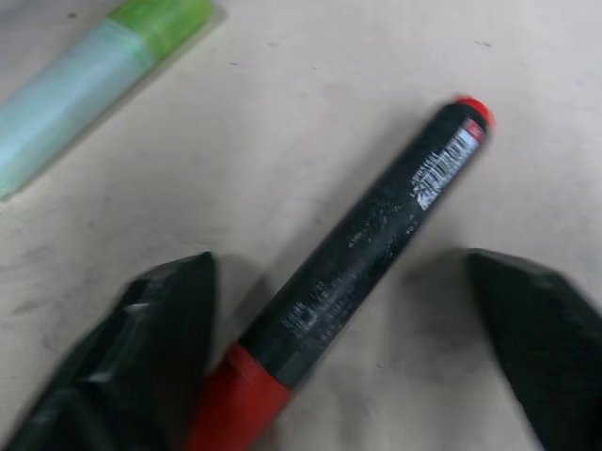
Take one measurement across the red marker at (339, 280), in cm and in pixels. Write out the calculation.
Real span ≈ 1.7 cm
Edges: (309, 257), (364, 299)
Span in the image = √((364 - 309)² + (299 - 257)²) = 69 px
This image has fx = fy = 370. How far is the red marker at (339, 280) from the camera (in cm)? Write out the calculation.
Distance = focal length · real span / span in the image = 370 · 1.7 / 69 = 9.1 cm
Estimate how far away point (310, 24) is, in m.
0.137
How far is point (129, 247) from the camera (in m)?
0.106
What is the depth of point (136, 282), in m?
0.074
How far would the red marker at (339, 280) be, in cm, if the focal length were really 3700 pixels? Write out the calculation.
Distance = focal length · real span / span in the image = 3700 · 1.7 / 69 = 91.2 cm
